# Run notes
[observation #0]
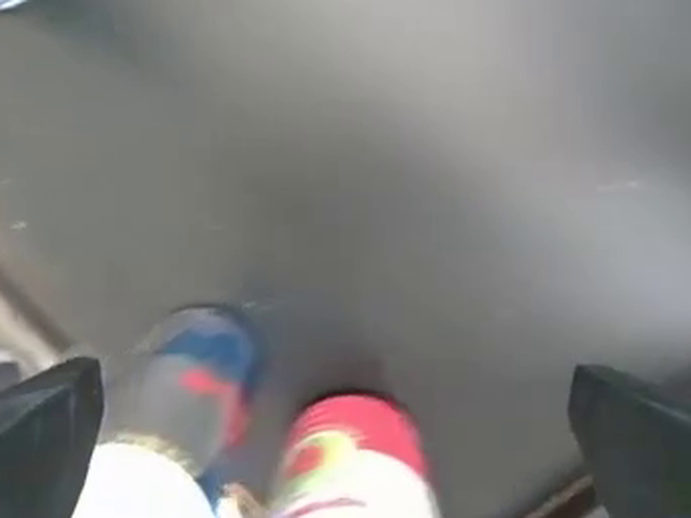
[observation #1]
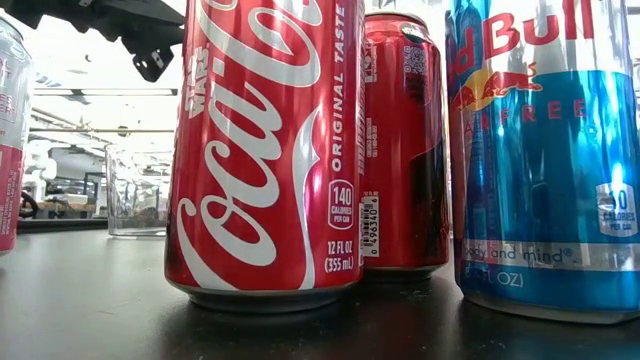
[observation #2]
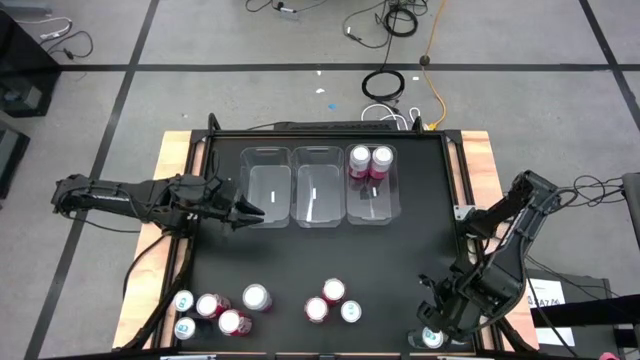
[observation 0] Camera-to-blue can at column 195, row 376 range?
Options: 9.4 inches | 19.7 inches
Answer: 9.4 inches
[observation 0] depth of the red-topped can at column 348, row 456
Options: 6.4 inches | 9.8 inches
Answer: 9.8 inches
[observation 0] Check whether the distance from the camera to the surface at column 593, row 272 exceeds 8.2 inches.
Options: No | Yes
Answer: Yes
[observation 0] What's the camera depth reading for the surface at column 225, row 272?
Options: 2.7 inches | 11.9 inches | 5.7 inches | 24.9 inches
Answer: 11.9 inches
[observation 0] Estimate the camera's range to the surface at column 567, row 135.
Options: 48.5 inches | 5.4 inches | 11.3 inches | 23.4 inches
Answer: 11.3 inches
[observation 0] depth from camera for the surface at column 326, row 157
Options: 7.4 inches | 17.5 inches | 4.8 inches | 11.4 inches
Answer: 11.4 inches
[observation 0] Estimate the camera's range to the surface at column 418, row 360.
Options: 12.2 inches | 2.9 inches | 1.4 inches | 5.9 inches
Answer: 12.2 inches
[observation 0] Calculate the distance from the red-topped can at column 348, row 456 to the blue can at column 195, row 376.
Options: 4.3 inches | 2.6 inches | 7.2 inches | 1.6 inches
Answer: 2.6 inches
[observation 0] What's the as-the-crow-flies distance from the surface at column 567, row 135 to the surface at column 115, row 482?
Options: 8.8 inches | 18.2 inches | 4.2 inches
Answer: 8.8 inches
